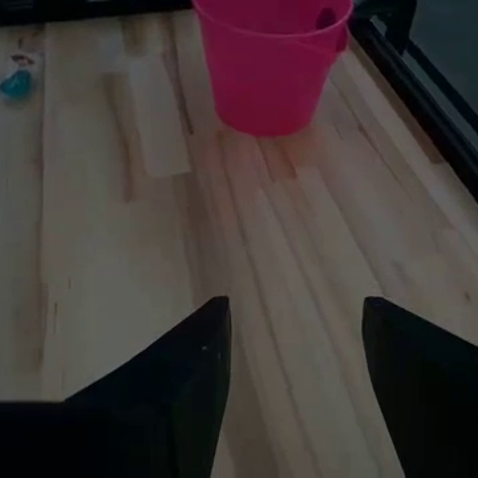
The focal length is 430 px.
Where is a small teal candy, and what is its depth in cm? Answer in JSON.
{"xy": [15, 86], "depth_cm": 45.6}
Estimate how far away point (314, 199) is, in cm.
39.3
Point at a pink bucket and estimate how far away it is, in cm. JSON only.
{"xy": [275, 40], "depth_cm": 34.1}
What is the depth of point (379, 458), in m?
0.269
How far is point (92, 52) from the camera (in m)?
0.515
